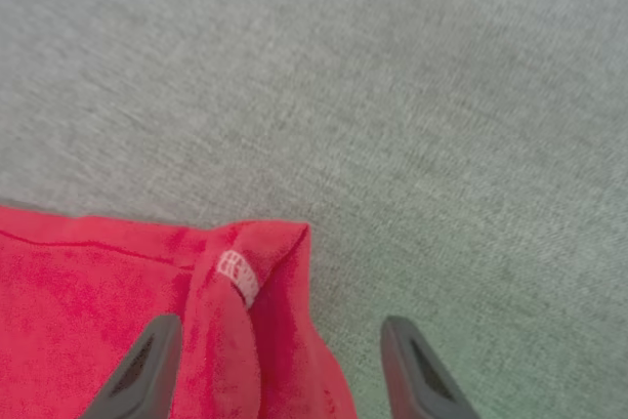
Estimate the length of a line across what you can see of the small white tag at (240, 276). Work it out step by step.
Real size ≈ 1.4 cm
Endpoints: (222, 253), (256, 296)
Apparent size = sqrt((256 - 222)^2 + (296 - 253)^2) = 55 px
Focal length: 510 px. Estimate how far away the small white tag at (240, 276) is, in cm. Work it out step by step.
Distance = focal length * real size / apparent size = 510 * 1.4 / 55 = 13.0 cm
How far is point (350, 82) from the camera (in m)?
0.161
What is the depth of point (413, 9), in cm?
16.5
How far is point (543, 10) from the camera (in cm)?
16.4
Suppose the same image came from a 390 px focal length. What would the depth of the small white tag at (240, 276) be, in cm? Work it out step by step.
Distance = focal length * real size / apparent size = 390 * 1.4 / 55 = 9.9 cm
